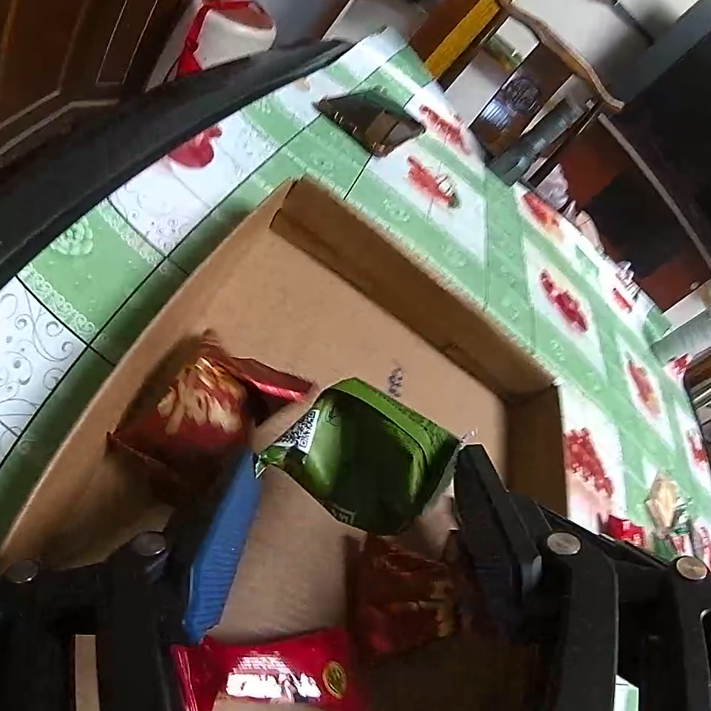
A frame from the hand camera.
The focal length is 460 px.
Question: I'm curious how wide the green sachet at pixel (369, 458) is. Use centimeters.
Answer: I'd put it at 4 centimeters.

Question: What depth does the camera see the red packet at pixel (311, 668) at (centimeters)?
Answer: 12 centimeters or so.

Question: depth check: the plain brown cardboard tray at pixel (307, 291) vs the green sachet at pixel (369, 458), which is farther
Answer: The plain brown cardboard tray is farther.

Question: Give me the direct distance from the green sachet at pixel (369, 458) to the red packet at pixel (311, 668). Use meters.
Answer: I get 0.08 meters.

